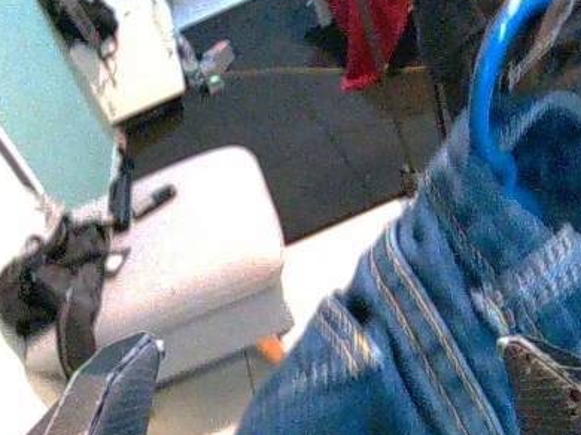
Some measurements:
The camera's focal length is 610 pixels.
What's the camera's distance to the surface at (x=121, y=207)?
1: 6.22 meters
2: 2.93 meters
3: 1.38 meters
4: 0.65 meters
3
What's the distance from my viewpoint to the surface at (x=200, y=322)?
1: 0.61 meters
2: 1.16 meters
2
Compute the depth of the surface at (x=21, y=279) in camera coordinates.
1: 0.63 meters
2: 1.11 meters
2
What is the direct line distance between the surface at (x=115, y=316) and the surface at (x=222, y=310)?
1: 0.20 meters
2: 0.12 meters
1
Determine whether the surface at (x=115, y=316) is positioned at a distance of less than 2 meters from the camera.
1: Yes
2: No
1
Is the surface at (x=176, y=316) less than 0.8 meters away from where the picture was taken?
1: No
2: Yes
1
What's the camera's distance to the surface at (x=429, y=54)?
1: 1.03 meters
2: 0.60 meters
1
